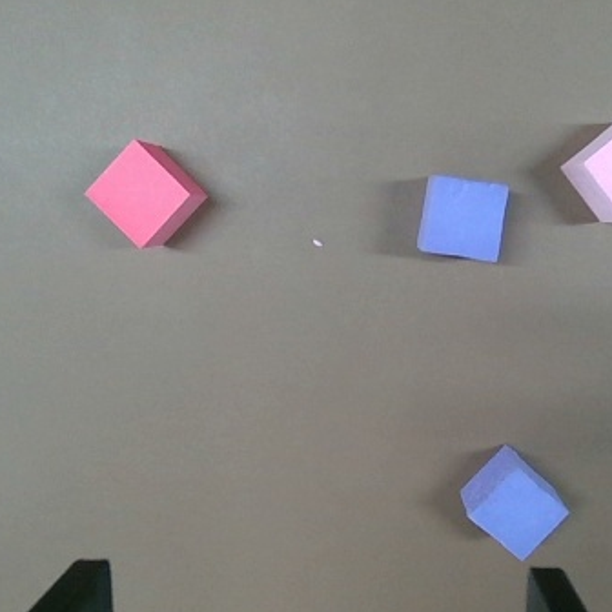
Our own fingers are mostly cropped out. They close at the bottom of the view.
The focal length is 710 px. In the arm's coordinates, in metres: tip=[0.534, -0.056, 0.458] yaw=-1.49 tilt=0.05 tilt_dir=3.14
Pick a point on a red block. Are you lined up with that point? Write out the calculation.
Red block: at (146, 195)
Going straight down, the gripper lands at: (355, 333)
Gap right in the image ≈ -0.158 m
Gap up in the image ≈ 0.119 m
Image right, in the arm's axes = (cos(yaw), sin(yaw)) = (cos(-1.49), sin(-1.49)) = (0.081, -0.997)
Image up, in the arm's axes = (-sin(yaw), cos(yaw)) = (0.997, 0.081)
Move = gap right · image right + gap up · image up = -0.158 · (0.081, -0.997) + 0.119 · (0.997, 0.081) = (0.106, 0.167) m
Target = tip + move = (0.534, -0.056) + (0.106, 0.167) = (0.640, 0.111) m
Length of the move = √(0.106² + 0.167²) = 0.198 m
Lined up (within 0.02 m)? 0.198 ≥ 0.02, so no
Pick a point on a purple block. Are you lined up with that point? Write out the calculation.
Purple block: at (514, 501)
Going straight down, the gripper lands at: (355, 333)
Gap right in the image ≈ 0.129 m
Gap up in the image ≈ -0.132 m
Image right, in the arm's axes = (cos(yaw), sin(yaw)) = (cos(-1.49), sin(-1.49)) = (0.081, -0.997)
Image up, in the arm's axes = (-sin(yaw), cos(yaw)) = (0.997, 0.081)
Move = gap right · image right + gap up · image up = 0.129 · (0.081, -0.997) + (-0.132) · (0.997, 0.081) = (-0.121, -0.139) m
Target = tip + move = (0.534, -0.056) + (-0.121, -0.139) = (0.413, -0.195) m
Length of the move = √((-0.121)² + (-0.139)²) = 0.184 m
Lined up (within 0.02 m)? 0.184 ≥ 0.02, so no
